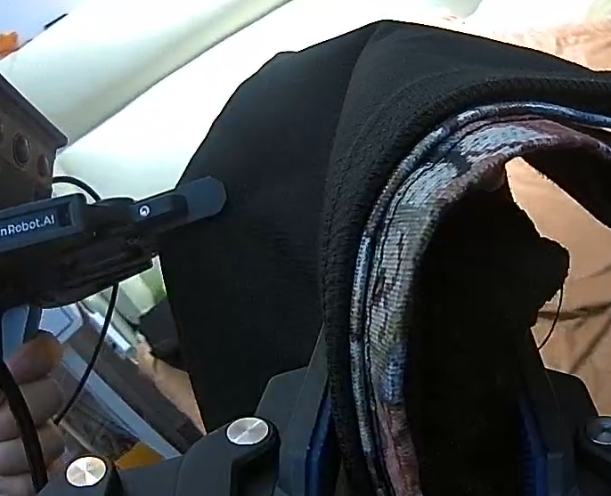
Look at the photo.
Prompt: Next: the point at 31,12 or the pants near 431,156, which is closer to the camera?
Response: Between the point at 31,12 and the pants near 431,156, the one that comes first in depth is the pants near 431,156.

Prompt: Check whether the distance from the camera to the point at 547,478 exceeds 44 mm.
Response: yep

Prompt: Relative to the camera, is the point at 161,175 farther off than the point at 390,201?
Response: yep

Prompt: does the point at 436,16 sit closer to the lens than the point at 460,405 does
Response: nope

Prompt: how far away is the point at 213,4 from the camera in this shot
(in millimetres)
Response: The depth of the point at 213,4 is 1183 mm.

Prompt: Distance, the pants near 431,156 to the point at 31,12? (in millimetres)
Response: The Euclidean distance from the pants near 431,156 to the point at 31,12 measures 1340 mm.

Prompt: dist the point at 161,175 to the point at 390,201? (in millimetres)
Response: The distance of the point at 161,175 from the point at 390,201 is about 1068 mm.

